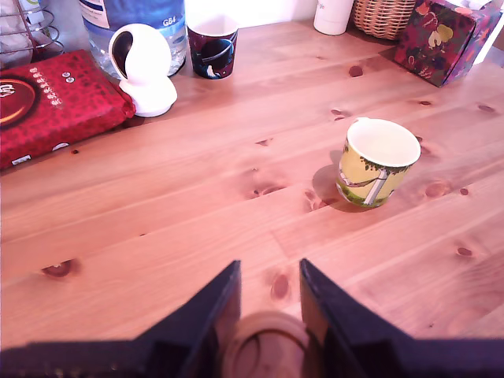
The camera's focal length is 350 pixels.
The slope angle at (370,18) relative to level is 82 degrees.
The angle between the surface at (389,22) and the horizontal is 83 degrees.
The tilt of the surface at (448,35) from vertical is 2 degrees.
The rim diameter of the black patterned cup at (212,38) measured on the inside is 7.8 centimetres.
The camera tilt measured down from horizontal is 49 degrees.
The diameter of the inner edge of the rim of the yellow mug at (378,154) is 7.8 centimetres.
